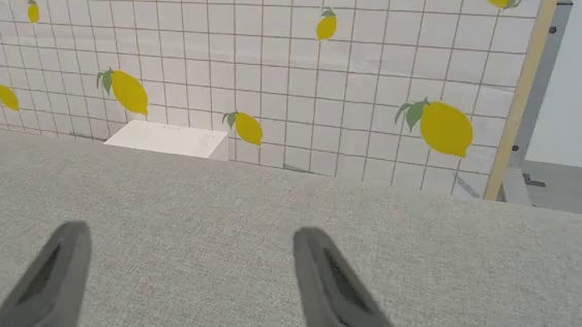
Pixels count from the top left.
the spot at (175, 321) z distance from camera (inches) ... 10.8
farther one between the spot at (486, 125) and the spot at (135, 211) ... spot at (486, 125)
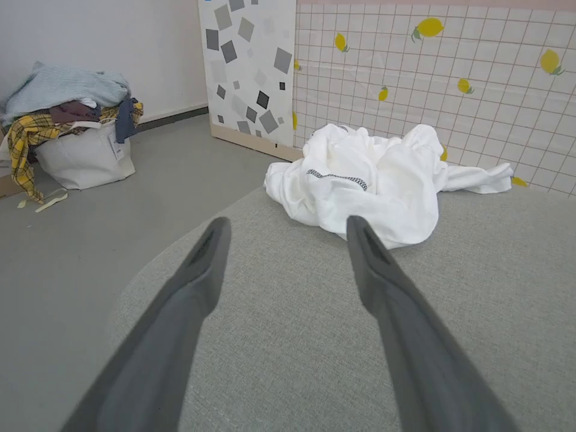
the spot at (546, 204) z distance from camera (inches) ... 15.7
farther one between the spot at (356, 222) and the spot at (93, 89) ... spot at (93, 89)
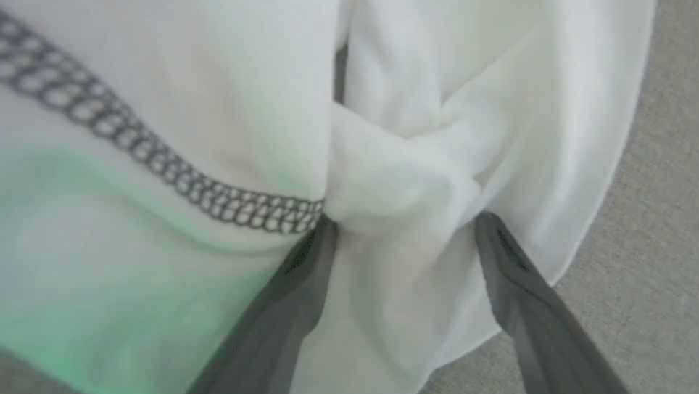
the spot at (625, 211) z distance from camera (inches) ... 4.0
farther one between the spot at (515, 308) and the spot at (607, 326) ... spot at (607, 326)
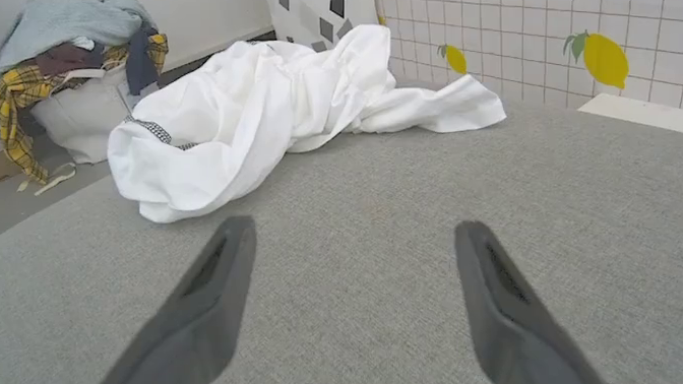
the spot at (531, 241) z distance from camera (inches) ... 11.1
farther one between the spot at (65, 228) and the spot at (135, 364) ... spot at (65, 228)
